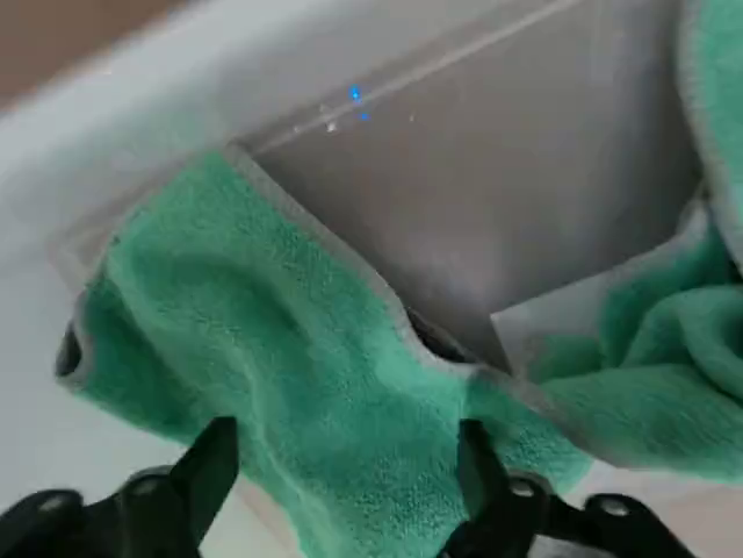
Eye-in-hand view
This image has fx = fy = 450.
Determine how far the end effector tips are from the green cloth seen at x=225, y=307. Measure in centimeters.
around 6.1cm
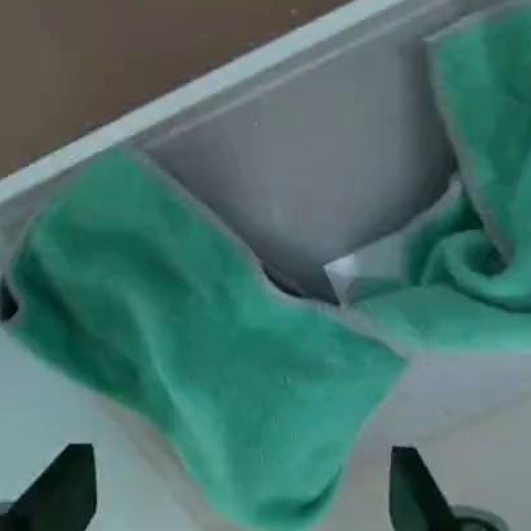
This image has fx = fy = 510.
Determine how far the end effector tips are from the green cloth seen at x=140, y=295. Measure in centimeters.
around 8.5cm
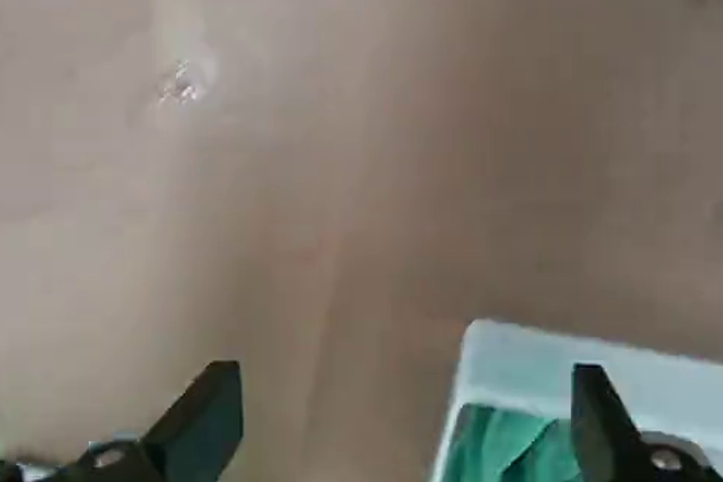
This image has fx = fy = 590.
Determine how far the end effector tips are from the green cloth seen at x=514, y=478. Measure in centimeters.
around 34.9cm
